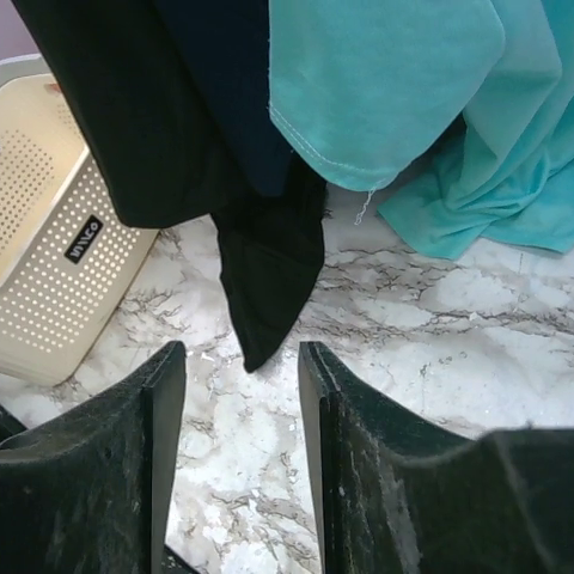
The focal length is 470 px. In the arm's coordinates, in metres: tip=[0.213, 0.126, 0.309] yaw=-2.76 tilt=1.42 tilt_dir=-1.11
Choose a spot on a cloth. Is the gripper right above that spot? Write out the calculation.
Cloth: at (544, 78)
Where the gripper would land: (404, 475)
Error right in the image: about 0.142 m
Error up in the image: about 0.178 m
Image right, in the arm's axes = (cos(yaw), sin(yaw)) = (cos(-2.76), sin(-2.76)) = (-0.928, -0.372)
Image up, in the arm's axes = (-sin(yaw), cos(yaw)) = (0.372, -0.928)
Move = error right * image right + error up * image up = 0.142 * (-0.928, -0.372) + 0.178 * (0.372, -0.928) = (-0.066, -0.218) m
Target = tip + move = (0.213, 0.126) + (-0.066, -0.218) = (0.147, -0.092) m
Length of the move = sqrt((-0.066)^2 + (-0.218)^2) = 0.228 m
Lined up (within 0.02 m)? 0.228 >= 0.02, so no
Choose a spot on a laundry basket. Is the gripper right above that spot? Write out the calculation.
Laundry basket: at (11, 287)
Where the gripper would land: (404, 475)
Error right in the image: about -0.337 m
Error up in the image: about 0.180 m
Image right, in the arm's axes = (cos(yaw), sin(yaw)) = (cos(-2.76), sin(-2.76)) = (-0.928, -0.372)
Image up, in the arm's axes = (-sin(yaw), cos(yaw)) = (0.372, -0.928)
Move = error right * image right + error up * image up = -0.337 * (-0.928, -0.372) + 0.180 * (0.372, -0.928) = (0.380, -0.042) m
Target = tip + move = (0.213, 0.126) + (0.380, -0.042) = (0.593, 0.084) m
Length of the move = sqrt(0.380^2 + (-0.042)^2) = 0.382 m
Lined up (within 0.02 m)? 0.382 >= 0.02, so no
